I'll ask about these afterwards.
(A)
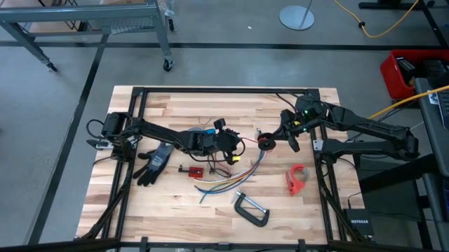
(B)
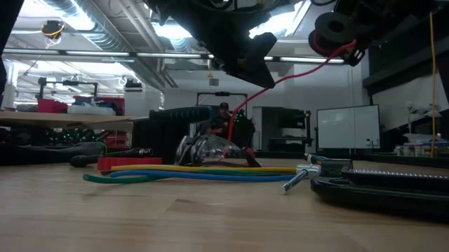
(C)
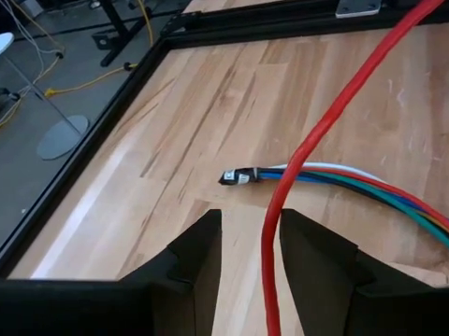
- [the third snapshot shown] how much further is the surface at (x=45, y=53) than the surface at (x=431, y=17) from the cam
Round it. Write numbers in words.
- Two hundred ninety-six centimetres
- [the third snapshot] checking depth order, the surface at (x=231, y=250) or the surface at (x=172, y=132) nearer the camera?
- The surface at (x=231, y=250)
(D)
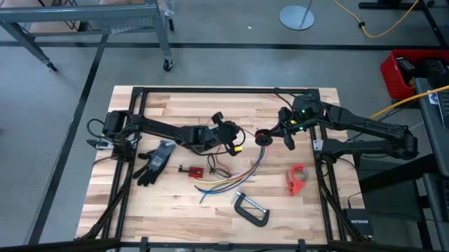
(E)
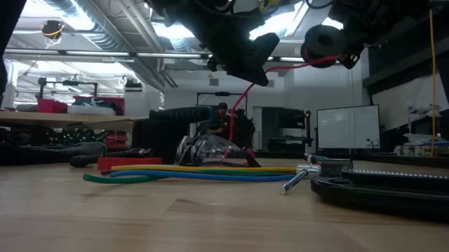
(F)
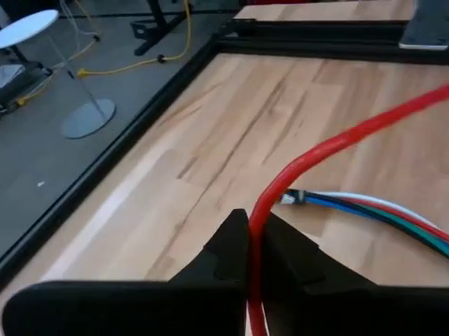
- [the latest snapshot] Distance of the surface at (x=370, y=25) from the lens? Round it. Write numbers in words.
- Forty-four centimetres
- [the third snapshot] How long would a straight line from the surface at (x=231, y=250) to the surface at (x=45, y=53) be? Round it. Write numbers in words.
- Three hundred ninety centimetres
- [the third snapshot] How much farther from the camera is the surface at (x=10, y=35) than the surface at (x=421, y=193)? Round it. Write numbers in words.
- One hundred thirty-three centimetres
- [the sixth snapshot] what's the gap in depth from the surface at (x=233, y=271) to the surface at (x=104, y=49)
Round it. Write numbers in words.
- Two hundred ninety-two centimetres
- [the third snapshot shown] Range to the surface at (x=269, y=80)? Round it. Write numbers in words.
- Forty centimetres
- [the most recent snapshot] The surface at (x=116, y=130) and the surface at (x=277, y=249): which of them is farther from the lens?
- The surface at (x=116, y=130)
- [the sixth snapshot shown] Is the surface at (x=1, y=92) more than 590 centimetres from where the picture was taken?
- No
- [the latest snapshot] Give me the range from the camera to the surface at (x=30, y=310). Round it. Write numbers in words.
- Three centimetres
